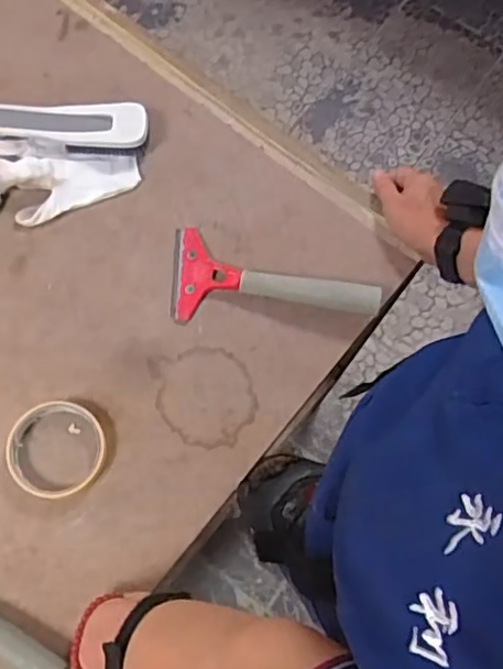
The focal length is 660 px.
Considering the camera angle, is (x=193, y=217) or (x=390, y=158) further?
(x=390, y=158)

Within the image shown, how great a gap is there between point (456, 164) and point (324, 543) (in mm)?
1438

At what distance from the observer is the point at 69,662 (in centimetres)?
52.8

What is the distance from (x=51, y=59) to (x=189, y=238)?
28.2 centimetres

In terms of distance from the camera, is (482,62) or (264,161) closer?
(264,161)

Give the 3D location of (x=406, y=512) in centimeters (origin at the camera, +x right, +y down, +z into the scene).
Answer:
(6.4, 7.3, 27.5)

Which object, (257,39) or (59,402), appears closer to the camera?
(59,402)

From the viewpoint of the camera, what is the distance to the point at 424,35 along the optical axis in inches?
70.93

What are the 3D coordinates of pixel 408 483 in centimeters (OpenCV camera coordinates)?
(6.8, 6.4, 28.8)

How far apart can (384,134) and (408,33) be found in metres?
0.334

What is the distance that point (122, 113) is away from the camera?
26.83 inches

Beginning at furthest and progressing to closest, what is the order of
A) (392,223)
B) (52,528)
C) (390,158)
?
(390,158), (392,223), (52,528)

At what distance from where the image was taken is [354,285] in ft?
2.146

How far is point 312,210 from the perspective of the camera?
0.704 m

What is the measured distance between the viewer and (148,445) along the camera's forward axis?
24.51 inches

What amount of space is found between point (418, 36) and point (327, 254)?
1.369 meters

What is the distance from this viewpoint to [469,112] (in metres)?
1.729

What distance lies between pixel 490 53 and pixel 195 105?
1.358 meters

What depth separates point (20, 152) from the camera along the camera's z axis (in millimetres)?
687

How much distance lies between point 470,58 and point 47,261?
1.518m

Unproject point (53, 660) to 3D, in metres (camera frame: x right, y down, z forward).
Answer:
(-0.161, 0.265, 0.533)

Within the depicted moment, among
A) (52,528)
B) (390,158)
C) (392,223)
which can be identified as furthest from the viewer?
(390,158)

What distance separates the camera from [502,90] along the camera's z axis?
1758mm
